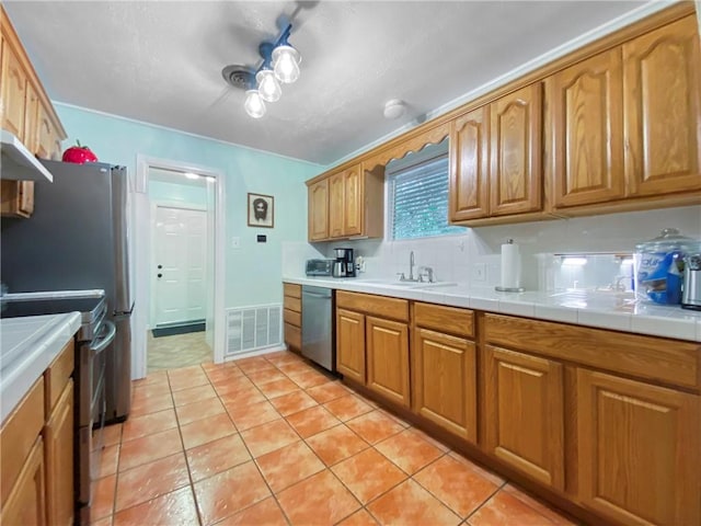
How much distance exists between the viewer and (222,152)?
3029 millimetres

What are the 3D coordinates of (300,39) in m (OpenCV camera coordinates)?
(-0.28, -1.25, 1.62)

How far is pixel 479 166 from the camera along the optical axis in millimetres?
1829

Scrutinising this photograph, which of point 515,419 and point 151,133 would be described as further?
point 151,133

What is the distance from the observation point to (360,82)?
2008 mm

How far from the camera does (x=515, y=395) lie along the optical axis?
1.33 meters

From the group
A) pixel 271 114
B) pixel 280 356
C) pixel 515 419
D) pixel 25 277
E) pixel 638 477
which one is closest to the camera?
pixel 638 477

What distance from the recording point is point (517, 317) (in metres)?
1.32

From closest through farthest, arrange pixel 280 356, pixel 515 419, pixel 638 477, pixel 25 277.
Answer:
1. pixel 638 477
2. pixel 515 419
3. pixel 25 277
4. pixel 280 356

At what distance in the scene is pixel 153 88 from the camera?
209 centimetres

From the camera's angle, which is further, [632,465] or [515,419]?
[515,419]

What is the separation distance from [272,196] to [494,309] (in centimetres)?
271

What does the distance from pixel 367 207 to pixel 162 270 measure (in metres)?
3.68

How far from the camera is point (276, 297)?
11.1ft

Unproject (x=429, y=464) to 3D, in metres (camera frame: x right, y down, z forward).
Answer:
(0.42, 1.06, 1.52)

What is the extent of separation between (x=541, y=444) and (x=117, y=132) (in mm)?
3671

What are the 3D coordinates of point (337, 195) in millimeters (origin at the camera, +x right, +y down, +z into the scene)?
(-135, -725, 3113)

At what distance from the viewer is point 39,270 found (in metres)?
1.62

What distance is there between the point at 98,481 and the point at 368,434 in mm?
1381

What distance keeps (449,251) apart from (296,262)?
6.24ft

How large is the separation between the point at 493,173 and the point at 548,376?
1.15 metres

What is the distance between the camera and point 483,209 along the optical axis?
1810mm

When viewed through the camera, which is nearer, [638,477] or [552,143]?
[638,477]
